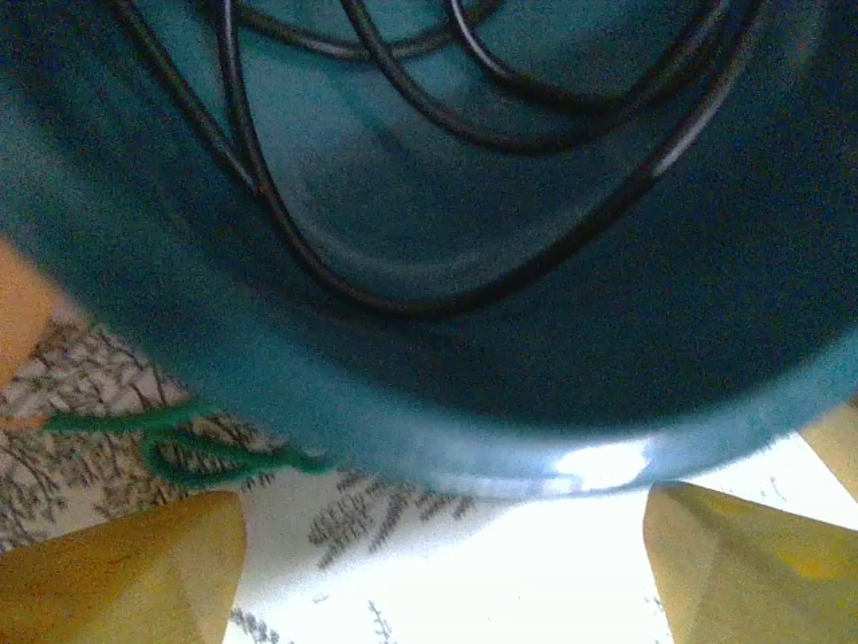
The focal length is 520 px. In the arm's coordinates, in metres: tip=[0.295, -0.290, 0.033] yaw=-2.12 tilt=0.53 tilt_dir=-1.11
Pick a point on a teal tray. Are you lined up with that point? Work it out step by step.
Teal tray: at (751, 309)
Where the gripper would land: (420, 486)
Error right in the picture ≈ 0.020 m
Error up in the picture ≈ 0.036 m
Picture right, in the arm's axes = (cos(yaw), sin(yaw)) = (cos(-2.12), sin(-2.12)) = (-0.522, -0.853)
Picture up, in the arm's axes = (-sin(yaw), cos(yaw)) = (0.853, -0.522)
Move = error right · picture right + error up · picture up = 0.020 · (-0.522, -0.853) + 0.036 · (0.853, -0.522) = (0.020, -0.036) m
New position = tip + move = (0.295, -0.290) + (0.020, -0.036) = (0.315, -0.326) m
Length of the move = √(0.020² + (-0.036)²) = 0.041 m
Lined up (within 0.02 m)? 0.041 ≥ 0.02, so no
